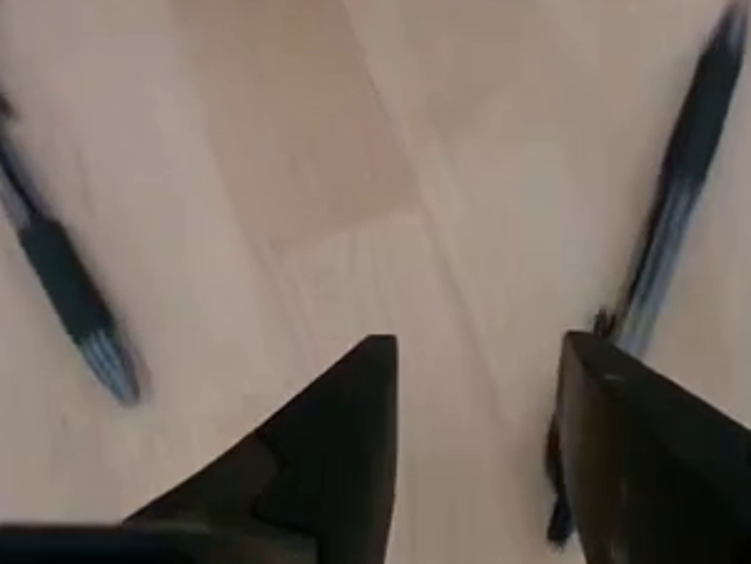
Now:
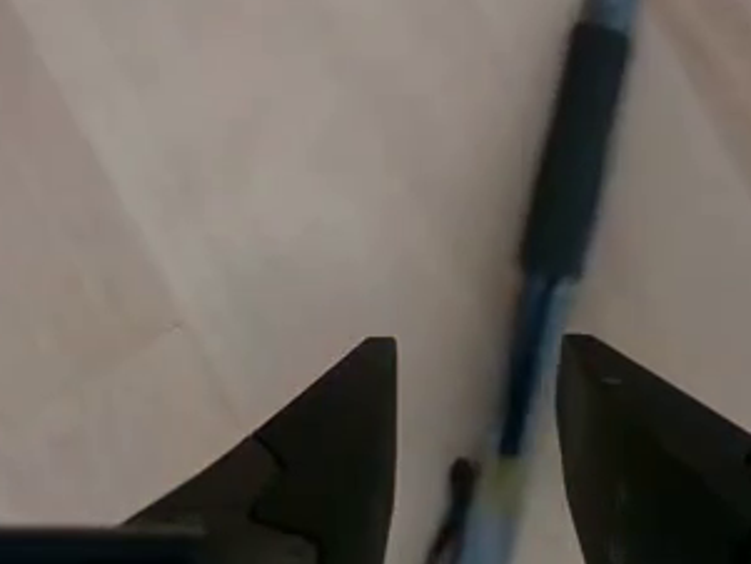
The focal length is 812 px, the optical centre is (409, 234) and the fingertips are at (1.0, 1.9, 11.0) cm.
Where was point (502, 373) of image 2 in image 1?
[638, 251]
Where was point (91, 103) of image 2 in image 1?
[383, 60]
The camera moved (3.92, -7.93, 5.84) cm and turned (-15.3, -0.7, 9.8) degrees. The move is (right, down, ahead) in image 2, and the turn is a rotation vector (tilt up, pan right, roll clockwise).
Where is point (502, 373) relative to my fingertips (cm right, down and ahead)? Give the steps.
In image 1: (638, 251)
Lens distortion: small
Without the rotation = (638, 251) rotated by (15.3, 0.7, -9.8) degrees = (638, -12)
Shift in y = -12 - 373 = -385 px
Pixels from centre = -12 - 234 = -246 px
Depth = (focal length · move down - pixels from centre · move ahead) / shift = (812 · (-7.93) - (-246) · 5.84) / (-385) = (-6439.16 - (-1436.64)) / (-385) = -5002.52 / (-385) = 13.0 cm
Right of the camera = (x - centre x) · depth / focal length = (502 - 409) · 13.0 / 812 = 1.5 cm
Down from the camera = (y - centre y) · depth / focal length = (373 - 234) · 13.0 / 812 = 2.2 cm
Offset = (right, down, depth) - fingertips = (1.5, 2.2, 13.0) - (1.0, 1.9, 11.0) = (0.5, 0.3, 2.0) cm
Is that point where the fingertips would close? no
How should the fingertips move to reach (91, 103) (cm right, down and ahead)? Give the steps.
In image 1: (383, 60)
Lens distortion: small
Without the rotation = (383, 60) rotated by (15.3, 0.7, -9.8) degrees = (339, -178)
Shift in y = -178 - 103 = -281 px
Pixels from centre = -178 - 234 = -412 px
Depth = (focal length · move down - pixels from centre · move ahead) / shift = (812 · (-7.93) - (-412) · 5.84) / (-281) = (-6439.16 - (-2406.08)) / (-281) = -4033.08 / (-281) = 14.4 cm
Right of the camera = (x - centre x) · depth / focal length = (91 - 409) · 14.4 / 812 = -5.6 cm
Down from the camera = (y - centre y) · depth / focal length = (103 - 234) · 14.4 / 812 = -2.3 cm
Offset = (right, down, depth) - fingertips = (-5.6, -2.3, 14.4) - (1.0, 1.9, 11.0) = (-6.6, -4.2, 3.4) cm
Is that point where the fingertips would close? no
